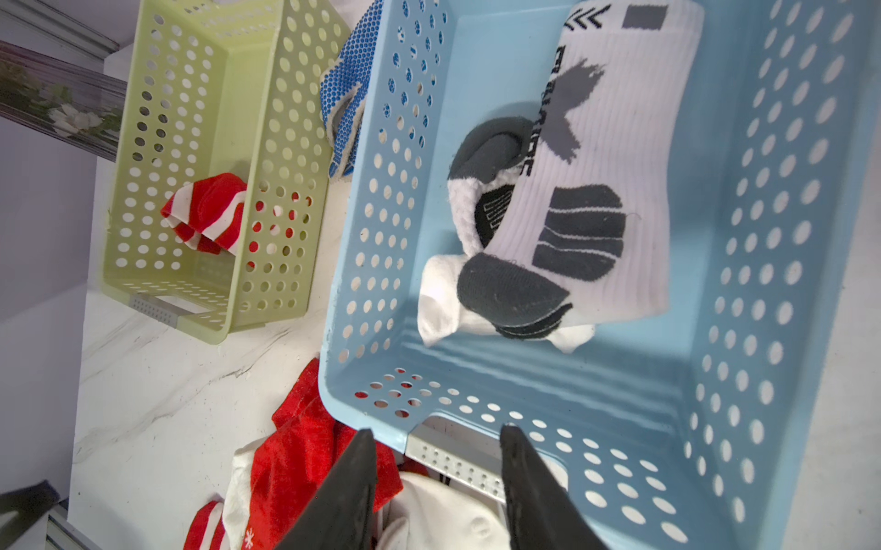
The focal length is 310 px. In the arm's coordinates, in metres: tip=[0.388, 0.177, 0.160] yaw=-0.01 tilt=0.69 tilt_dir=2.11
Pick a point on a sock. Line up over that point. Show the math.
Sock: at (579, 245)
Spot straight below the gripper: (513, 365)
Error right in the picture ≈ 0.044 m
Error up in the picture ≈ 0.069 m
Picture right, in the arm's axes = (cos(yaw), sin(yaw)) = (cos(-0.01), sin(-0.01)) = (1.000, -0.010)
Picture up, in the arm's axes = (-sin(yaw), cos(yaw)) = (0.010, 1.000)
Move = error right * picture right + error up * picture up = 0.044 * (1.000, -0.010) + 0.069 * (0.010, 1.000) = (0.045, 0.069) m
Goal = tip + move = (0.388, 0.177) + (0.045, 0.069) = (0.433, 0.246) m
Distance to move = sqrt(0.045^2 + 0.069^2) = 0.082 m
Lined up before moving (within 0.02 m)? 0.082 >= 0.02, so no
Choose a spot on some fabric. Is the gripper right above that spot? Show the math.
Fabric: at (203, 211)
Spot straight below the gripper: (513, 365)
Error right in the picture ≈ -0.295 m
Error up in the picture ≈ 0.126 m
Picture right, in the arm's axes = (cos(yaw), sin(yaw)) = (cos(-0.01), sin(-0.01)) = (1.000, -0.010)
Picture up, in the arm's axes = (-sin(yaw), cos(yaw)) = (0.010, 1.000)
Move = error right * picture right + error up * picture up = -0.295 * (1.000, -0.010) + 0.126 * (0.010, 1.000) = (-0.294, 0.129) m
Goal = tip + move = (0.388, 0.177) + (-0.294, 0.129) = (0.094, 0.306) m
Distance to move = sqrt((-0.294)^2 + 0.129^2) = 0.321 m
Lined up (within 0.02 m)? 0.321 >= 0.02, so no
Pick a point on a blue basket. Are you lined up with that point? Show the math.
Blue basket: at (671, 417)
Spot straight below the gripper: (513, 365)
Error right in the picture ≈ 0.093 m
Error up in the picture ≈ -0.021 m
Picture right, in the arm's axes = (cos(yaw), sin(yaw)) = (cos(-0.01), sin(-0.01)) = (1.000, -0.010)
Picture up, in the arm's axes = (-sin(yaw), cos(yaw)) = (0.010, 1.000)
Move = error right * picture right + error up * picture up = 0.093 * (1.000, -0.010) + (-0.021) * (0.010, 1.000) = (0.093, -0.022) m
Goal = tip + move = (0.388, 0.177) + (0.093, -0.022) = (0.481, 0.155) m
Distance to move = sqrt(0.093^2 + (-0.022)^2) = 0.096 m
Lined up (within 0.02 m)? 0.096 >= 0.02, so no
